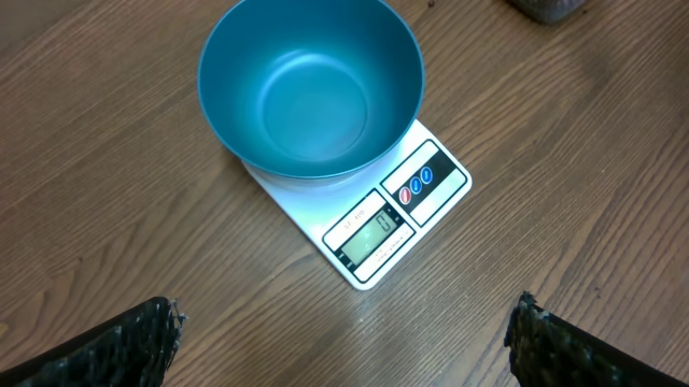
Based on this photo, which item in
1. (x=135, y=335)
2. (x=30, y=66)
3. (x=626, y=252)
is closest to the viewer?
(x=135, y=335)

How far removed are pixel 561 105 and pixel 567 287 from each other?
19.0 centimetres

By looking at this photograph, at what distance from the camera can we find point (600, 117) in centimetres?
36.9

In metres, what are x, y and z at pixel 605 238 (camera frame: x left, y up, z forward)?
(-0.251, -0.042, 0.335)

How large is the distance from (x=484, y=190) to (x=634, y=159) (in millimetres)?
166

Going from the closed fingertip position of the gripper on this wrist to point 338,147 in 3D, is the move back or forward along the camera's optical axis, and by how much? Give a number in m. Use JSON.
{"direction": "forward", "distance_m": 0.212}

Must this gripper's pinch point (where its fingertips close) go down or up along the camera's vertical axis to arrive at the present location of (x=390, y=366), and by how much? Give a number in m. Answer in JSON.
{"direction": "down", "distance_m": 0.114}

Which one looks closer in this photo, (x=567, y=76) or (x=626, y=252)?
(x=626, y=252)

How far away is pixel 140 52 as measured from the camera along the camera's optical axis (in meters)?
0.372

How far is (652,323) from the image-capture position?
0.316 m

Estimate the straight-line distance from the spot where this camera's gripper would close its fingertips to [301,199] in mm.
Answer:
220

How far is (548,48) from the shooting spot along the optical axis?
390 mm

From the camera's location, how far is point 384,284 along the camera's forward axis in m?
0.316

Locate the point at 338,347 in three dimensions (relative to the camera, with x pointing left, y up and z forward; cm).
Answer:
(0.6, -13.3, 30.1)

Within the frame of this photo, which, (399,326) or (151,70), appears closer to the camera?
(399,326)

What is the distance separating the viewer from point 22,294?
0.304 meters

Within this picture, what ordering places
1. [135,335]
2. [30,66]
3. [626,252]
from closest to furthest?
[135,335] → [626,252] → [30,66]

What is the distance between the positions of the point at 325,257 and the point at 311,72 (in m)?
0.171

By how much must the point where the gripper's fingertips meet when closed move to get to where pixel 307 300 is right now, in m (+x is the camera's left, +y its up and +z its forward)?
(0.033, -0.061, 0.215)

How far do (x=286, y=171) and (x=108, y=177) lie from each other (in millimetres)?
186

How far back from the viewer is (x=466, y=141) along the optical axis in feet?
1.171

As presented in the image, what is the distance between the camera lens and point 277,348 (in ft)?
0.982

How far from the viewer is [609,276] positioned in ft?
1.068

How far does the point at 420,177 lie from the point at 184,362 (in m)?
0.261

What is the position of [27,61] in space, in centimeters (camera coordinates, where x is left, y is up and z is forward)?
(33.5, 14.0, 36.5)

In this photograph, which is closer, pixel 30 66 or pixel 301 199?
pixel 301 199

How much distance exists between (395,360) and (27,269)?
0.336 metres
